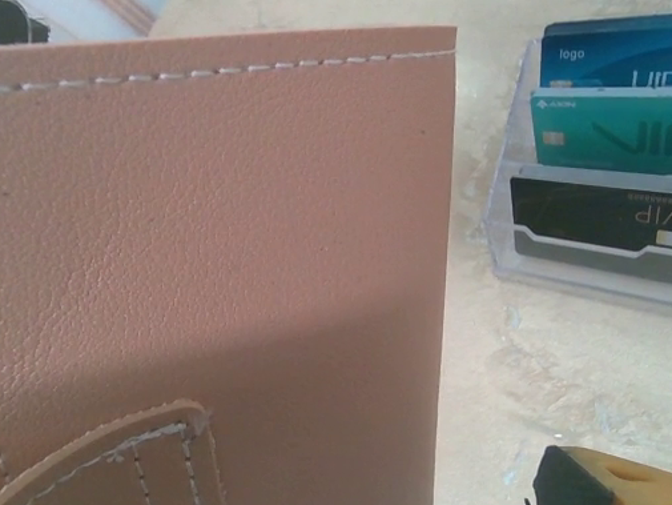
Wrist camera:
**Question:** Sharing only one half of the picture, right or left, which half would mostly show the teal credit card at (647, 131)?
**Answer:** Right.

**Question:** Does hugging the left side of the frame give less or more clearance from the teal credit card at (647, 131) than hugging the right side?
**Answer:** More.

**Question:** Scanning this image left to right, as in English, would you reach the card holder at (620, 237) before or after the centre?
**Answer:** After.

